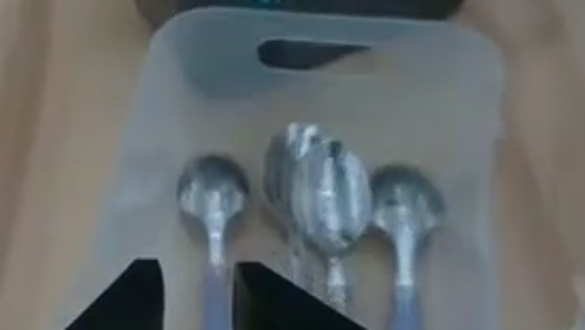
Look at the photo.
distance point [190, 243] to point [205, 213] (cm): 1.6
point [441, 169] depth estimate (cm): 35.3
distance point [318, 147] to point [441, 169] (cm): 5.9
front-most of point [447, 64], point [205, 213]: point [205, 213]
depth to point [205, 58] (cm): 31.8
